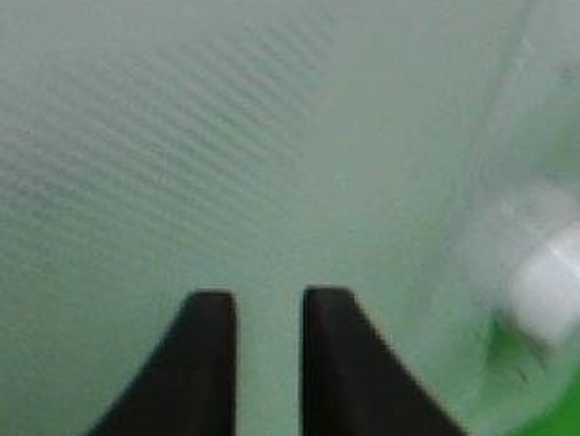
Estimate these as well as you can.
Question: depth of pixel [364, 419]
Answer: 8.8 cm

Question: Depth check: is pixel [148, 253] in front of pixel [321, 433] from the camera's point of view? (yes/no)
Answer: no

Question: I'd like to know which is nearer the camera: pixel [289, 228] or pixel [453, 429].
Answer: pixel [453, 429]

